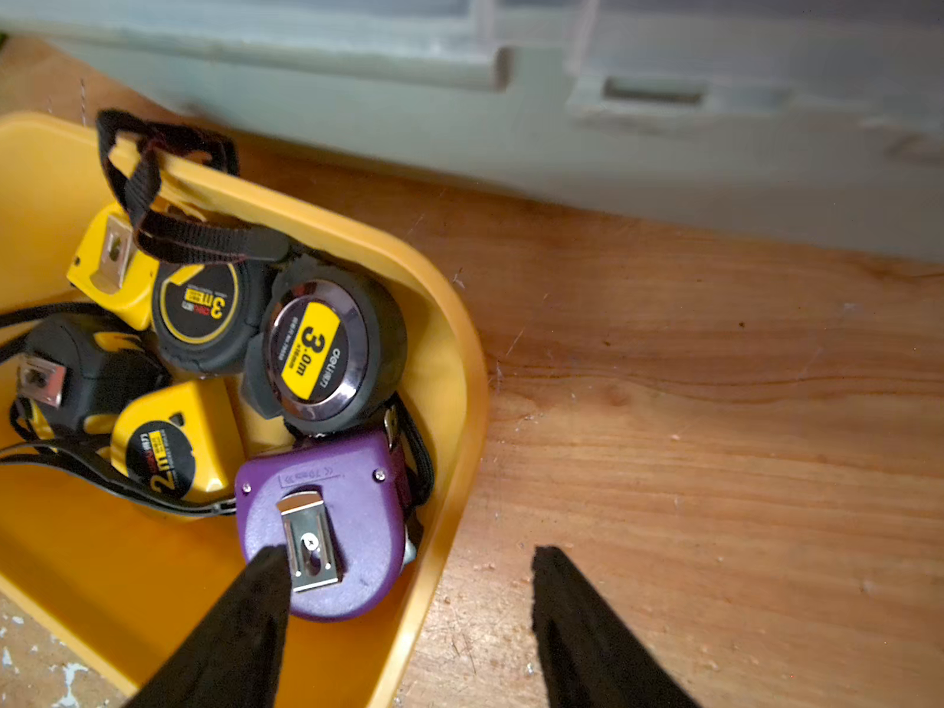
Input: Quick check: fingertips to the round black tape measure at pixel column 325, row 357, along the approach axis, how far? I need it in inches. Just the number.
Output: 2.7
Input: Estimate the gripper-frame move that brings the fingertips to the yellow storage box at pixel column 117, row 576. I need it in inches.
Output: left by 5.0, down by 2.6 and forward by 1.7
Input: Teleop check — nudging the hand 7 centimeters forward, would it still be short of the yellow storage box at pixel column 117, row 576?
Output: Nope.
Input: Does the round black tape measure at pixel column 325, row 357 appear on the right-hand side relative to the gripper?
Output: Nope.
